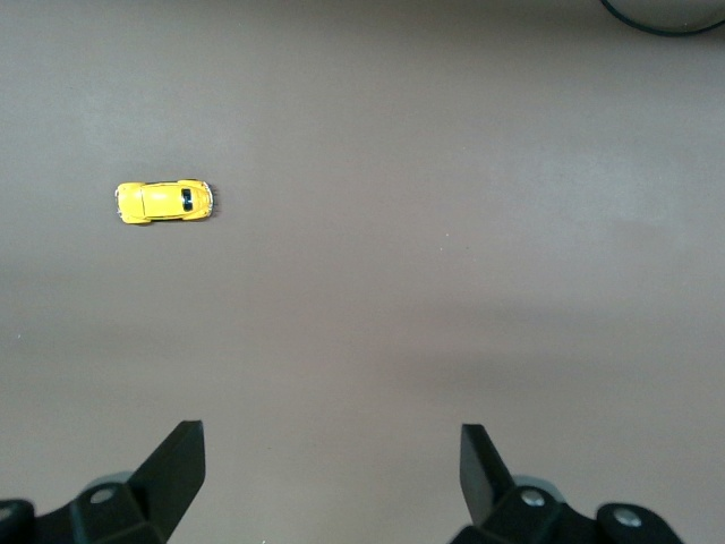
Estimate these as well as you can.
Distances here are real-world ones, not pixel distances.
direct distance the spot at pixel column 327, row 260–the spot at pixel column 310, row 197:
0.079 metres
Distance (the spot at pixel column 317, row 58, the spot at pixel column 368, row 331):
0.337 metres
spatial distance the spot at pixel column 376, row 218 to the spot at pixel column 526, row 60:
0.262 metres
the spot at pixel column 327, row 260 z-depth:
0.549 metres
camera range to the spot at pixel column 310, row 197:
0.537 metres
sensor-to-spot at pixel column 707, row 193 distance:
0.564 metres
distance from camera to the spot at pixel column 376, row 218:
0.545 metres
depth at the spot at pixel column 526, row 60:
0.527 metres
